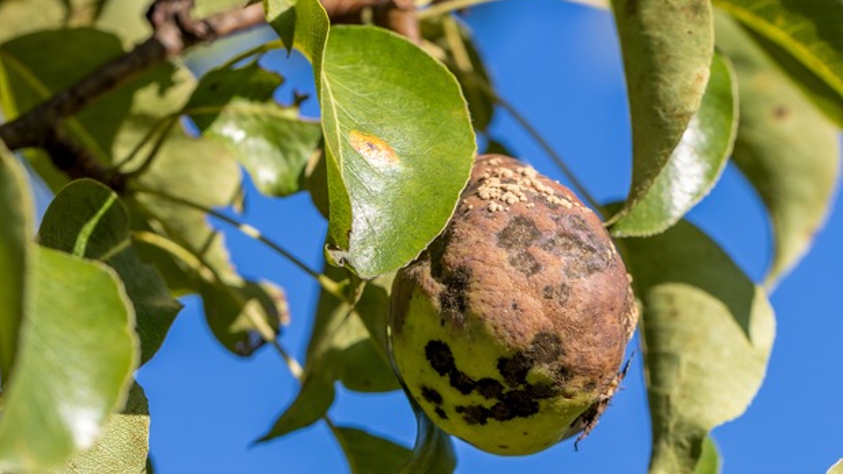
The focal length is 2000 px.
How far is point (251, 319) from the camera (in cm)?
52.2
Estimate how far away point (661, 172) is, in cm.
46.3
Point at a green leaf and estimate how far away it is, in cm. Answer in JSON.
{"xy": [655, 34], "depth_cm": 47.0}
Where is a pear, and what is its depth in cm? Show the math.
Pixel: (512, 313)
Opposite edges: (501, 452), (526, 166)
Size in pixels = sqrt((526 - 501)^2 + (452 - 166)^2) = 287 px
Real size ≈ 6.2 cm
Distance from the camera = focal length * real size / size in pixels = 2000 * 6.2 / 287 = 43.2 cm
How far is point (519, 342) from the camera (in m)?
0.422
